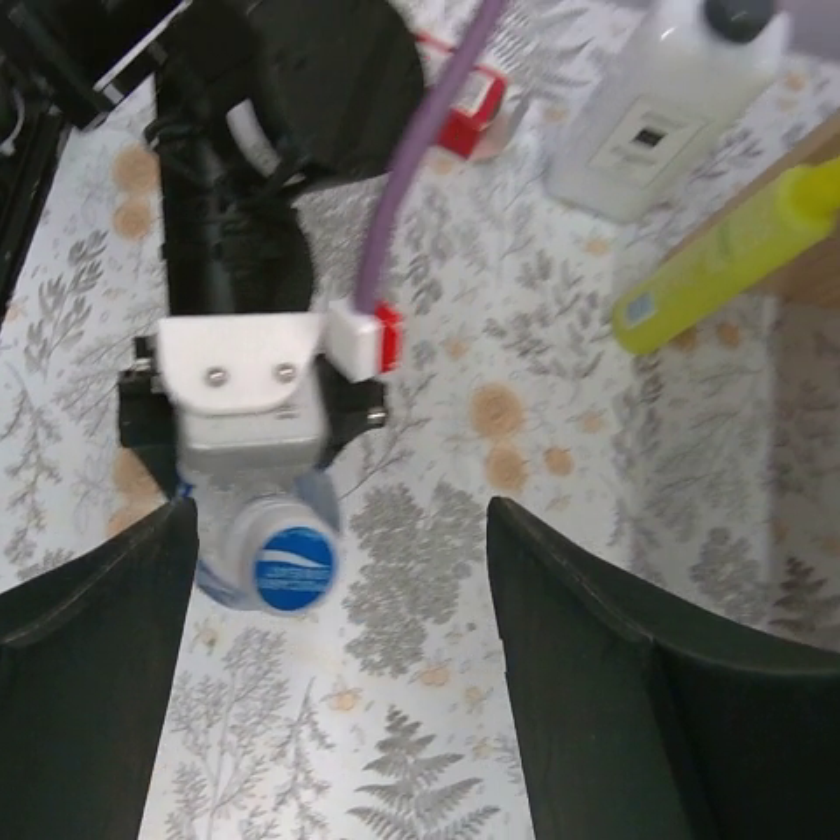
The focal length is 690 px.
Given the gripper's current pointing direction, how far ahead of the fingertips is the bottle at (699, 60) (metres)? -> about 0.315 metres
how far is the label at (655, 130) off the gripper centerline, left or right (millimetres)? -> right: 193 millimetres
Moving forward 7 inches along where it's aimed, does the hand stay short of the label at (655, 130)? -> yep
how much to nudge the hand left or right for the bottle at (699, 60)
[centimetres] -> right: 19.3 centimetres
